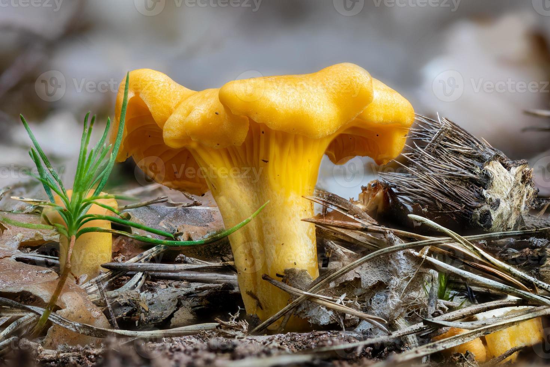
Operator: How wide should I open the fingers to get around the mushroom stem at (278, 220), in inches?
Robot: 0.6 inches.
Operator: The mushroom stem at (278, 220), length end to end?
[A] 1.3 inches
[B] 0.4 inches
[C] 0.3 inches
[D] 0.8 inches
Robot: [A]
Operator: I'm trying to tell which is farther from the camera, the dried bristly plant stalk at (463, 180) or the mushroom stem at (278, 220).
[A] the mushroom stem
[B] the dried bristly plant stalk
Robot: [B]
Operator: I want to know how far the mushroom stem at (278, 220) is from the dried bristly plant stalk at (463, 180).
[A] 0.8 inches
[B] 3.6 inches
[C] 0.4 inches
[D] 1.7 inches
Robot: [D]
